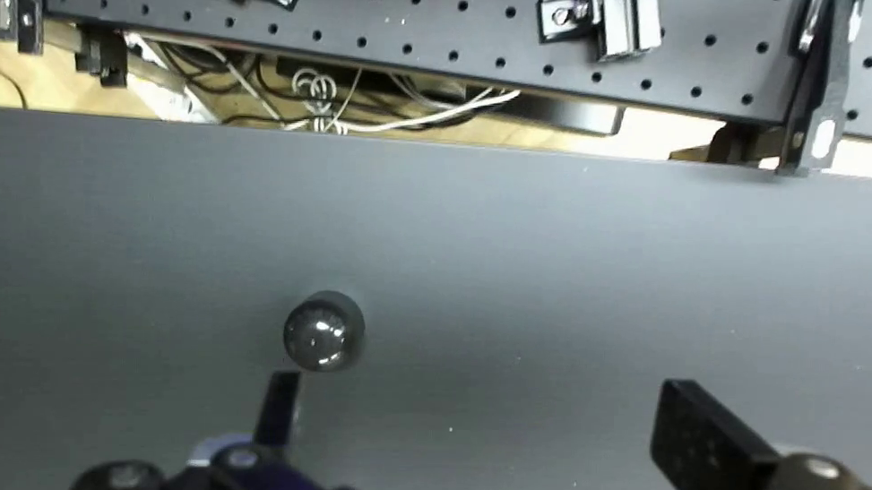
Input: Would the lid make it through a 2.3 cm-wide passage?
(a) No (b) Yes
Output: a
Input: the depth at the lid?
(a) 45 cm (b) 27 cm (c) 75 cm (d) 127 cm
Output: a
